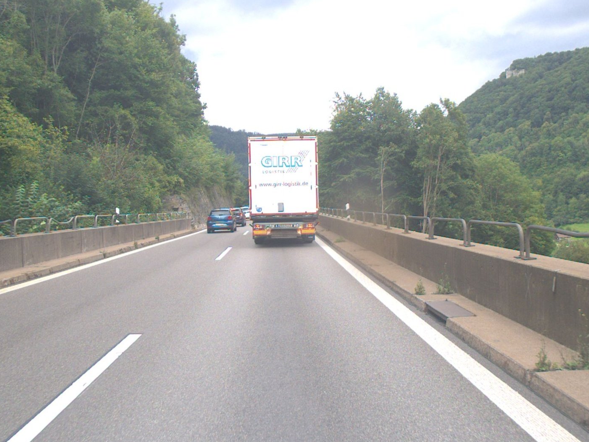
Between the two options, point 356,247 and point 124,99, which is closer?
point 356,247

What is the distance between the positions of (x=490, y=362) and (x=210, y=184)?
233 feet

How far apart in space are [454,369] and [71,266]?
1354 cm

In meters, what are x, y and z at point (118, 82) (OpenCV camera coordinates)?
(-13.90, -10.41, 53.57)

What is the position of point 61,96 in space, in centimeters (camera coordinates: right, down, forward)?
(-1586, -804, 4613)

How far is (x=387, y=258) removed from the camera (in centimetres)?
1757

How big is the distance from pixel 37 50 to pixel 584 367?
46.6m

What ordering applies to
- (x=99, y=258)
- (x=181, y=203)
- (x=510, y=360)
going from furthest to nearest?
(x=181, y=203)
(x=99, y=258)
(x=510, y=360)

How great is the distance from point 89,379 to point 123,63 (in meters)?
48.2

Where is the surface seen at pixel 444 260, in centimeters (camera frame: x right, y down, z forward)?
(257, 64, 1174)

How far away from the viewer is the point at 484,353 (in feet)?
23.5

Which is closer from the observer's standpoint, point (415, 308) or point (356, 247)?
point (415, 308)

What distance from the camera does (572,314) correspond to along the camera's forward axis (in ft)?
22.2

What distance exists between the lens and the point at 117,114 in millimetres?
50160

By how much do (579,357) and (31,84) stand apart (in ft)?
134

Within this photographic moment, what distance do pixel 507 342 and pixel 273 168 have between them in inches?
703

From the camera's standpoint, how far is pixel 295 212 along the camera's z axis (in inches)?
962

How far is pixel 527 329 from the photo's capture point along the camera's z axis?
7.65 metres

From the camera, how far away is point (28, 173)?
3774 cm

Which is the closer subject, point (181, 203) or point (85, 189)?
point (85, 189)

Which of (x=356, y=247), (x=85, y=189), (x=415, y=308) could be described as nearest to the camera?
(x=415, y=308)

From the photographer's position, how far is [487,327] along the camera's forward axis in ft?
25.8

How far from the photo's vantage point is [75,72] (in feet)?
166
